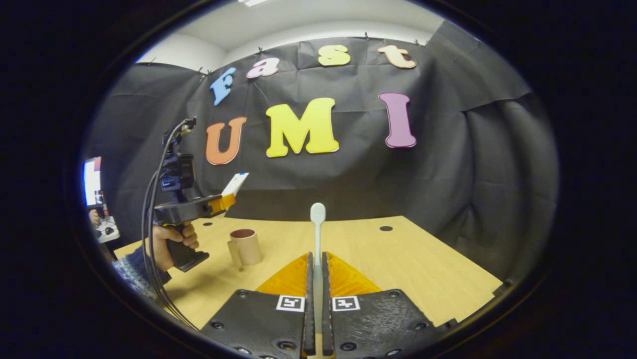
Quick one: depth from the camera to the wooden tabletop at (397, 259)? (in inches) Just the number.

13.9

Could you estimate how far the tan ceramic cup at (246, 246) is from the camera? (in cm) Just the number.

34.9

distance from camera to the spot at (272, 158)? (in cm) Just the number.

74.5

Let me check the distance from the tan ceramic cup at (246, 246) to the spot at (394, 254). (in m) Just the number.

0.409

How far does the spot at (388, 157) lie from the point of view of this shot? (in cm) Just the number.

63.9

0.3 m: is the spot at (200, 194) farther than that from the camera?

yes

